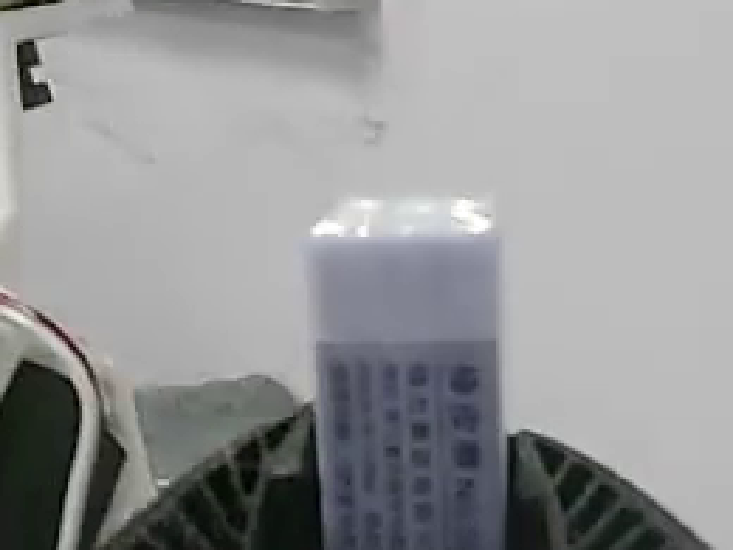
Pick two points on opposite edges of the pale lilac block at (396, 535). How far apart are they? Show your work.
True size ≈ 1.6 cm
Edge pixels: (325, 538), (503, 531)
Size in pixels = √((503 - 325)² + (538 - 531)²) = 178 px
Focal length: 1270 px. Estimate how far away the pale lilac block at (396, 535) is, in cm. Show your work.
Depth = focal length · true size / size in pixels = 1270 · 1.6 / 178 = 11.4 cm
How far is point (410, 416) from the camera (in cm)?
11.3
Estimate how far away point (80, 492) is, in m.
0.158
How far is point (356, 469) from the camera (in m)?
0.115
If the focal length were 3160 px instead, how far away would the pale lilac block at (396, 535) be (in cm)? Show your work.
Depth = focal length · true size / size in pixels = 3160 · 1.6 / 178 = 28.4 cm
